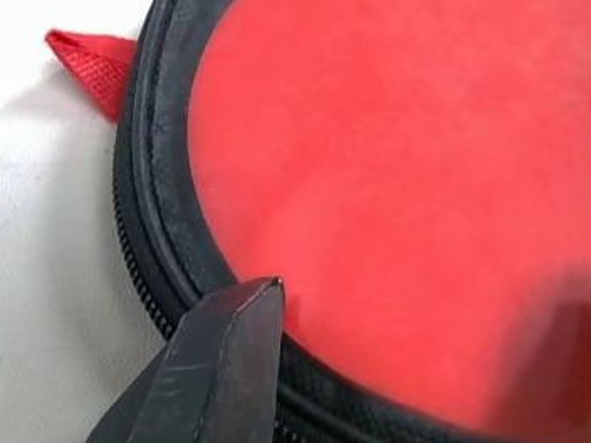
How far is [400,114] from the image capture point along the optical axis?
132 millimetres

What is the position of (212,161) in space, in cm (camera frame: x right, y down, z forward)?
(-1.5, -1.1, 12.6)

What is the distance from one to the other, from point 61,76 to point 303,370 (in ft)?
0.303

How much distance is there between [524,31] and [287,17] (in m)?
0.054

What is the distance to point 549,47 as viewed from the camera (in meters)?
0.143

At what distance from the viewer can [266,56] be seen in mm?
140

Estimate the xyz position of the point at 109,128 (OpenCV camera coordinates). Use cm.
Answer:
(-3.8, -1.9, 14.4)

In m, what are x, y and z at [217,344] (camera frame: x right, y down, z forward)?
(-0.008, 0.014, 0.075)

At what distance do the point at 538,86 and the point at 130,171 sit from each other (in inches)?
3.33

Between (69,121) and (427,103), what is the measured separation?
75 millimetres

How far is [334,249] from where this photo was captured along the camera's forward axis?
4.50 inches

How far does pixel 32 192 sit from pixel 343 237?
0.207 ft

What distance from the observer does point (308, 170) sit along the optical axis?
0.125 m

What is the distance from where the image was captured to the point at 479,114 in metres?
0.132

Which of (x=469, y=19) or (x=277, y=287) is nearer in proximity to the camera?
(x=277, y=287)

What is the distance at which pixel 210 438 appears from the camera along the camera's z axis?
0.220 feet

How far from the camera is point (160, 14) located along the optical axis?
14.3 centimetres

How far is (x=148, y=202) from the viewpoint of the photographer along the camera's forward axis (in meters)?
0.118

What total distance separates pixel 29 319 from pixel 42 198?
26 millimetres

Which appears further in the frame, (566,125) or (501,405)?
(566,125)

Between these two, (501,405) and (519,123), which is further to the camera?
(519,123)
